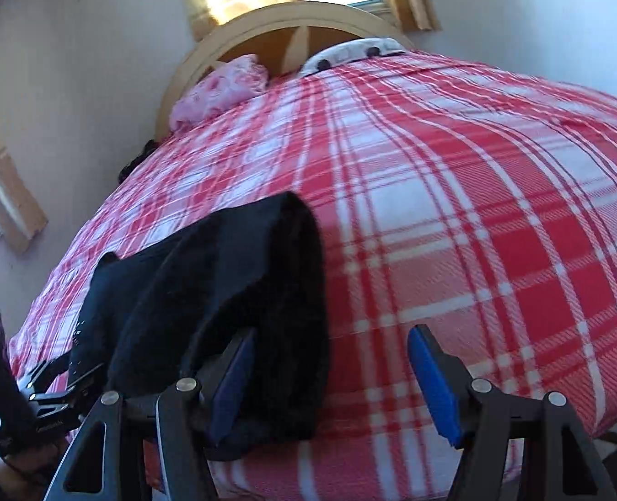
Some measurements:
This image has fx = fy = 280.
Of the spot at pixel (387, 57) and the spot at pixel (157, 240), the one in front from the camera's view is the spot at pixel (157, 240).
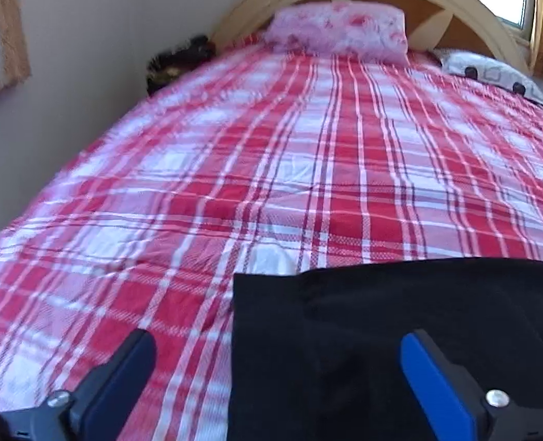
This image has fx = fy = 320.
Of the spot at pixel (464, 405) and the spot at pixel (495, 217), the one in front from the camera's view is the spot at pixel (464, 405).
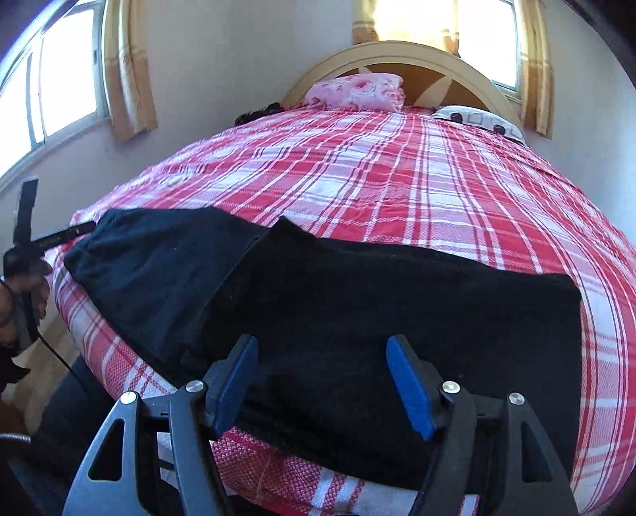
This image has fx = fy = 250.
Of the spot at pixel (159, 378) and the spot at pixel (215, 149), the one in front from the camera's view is the spot at pixel (159, 378).
